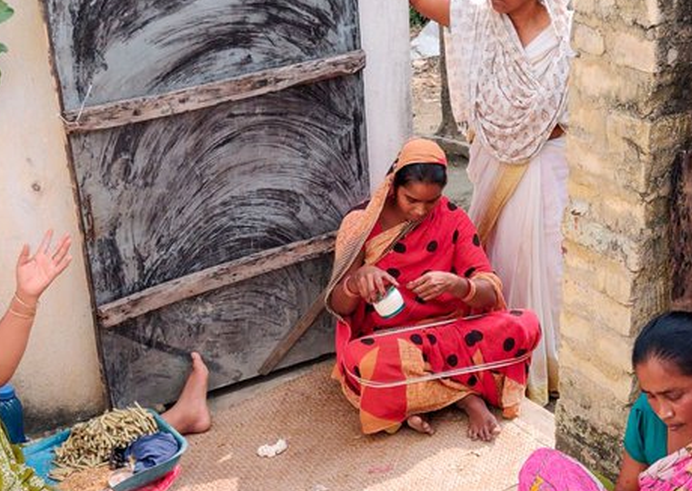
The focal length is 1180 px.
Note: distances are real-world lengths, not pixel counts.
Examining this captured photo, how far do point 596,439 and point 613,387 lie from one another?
244mm

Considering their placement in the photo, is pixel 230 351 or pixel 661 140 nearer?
pixel 661 140

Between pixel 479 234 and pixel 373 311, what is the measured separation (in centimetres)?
81

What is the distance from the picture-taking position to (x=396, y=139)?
5466 millimetres

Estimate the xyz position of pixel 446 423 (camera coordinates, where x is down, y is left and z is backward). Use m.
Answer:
(0.74, -0.41, -4.88)

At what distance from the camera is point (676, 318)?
313 cm

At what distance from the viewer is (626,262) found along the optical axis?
12.0 feet

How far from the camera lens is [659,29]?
3.34 meters

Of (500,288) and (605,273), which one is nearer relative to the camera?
(605,273)

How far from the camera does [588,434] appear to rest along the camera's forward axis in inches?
160

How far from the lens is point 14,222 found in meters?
4.58

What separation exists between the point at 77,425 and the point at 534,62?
244cm

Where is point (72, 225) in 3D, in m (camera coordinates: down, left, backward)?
(-0.08, 1.10, -4.72)

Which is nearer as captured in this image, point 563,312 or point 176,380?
point 563,312

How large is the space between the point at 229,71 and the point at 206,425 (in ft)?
4.82

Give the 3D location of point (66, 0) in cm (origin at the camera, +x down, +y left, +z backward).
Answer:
(-90, 103, -433)

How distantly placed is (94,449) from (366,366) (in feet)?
3.69

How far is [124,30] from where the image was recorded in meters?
4.48

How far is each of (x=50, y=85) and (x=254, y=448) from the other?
1655 millimetres

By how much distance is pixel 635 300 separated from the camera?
12.1 feet

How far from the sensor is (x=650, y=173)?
3520mm
